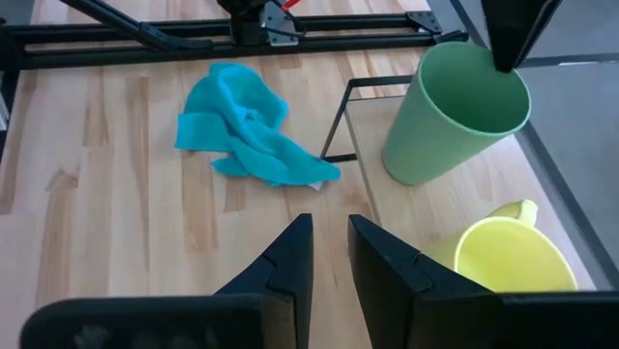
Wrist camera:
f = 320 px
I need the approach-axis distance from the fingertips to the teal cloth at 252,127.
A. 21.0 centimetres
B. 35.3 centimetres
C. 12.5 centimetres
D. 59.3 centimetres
B
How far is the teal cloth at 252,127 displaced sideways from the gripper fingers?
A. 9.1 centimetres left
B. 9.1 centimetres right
A
